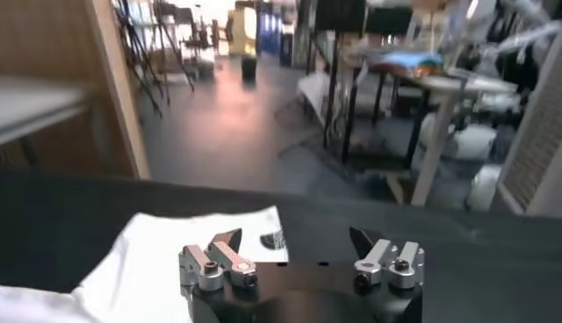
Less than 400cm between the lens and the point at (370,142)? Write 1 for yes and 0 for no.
1
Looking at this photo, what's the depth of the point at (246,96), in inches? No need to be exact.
159in.
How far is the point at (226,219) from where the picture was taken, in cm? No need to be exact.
36cm.
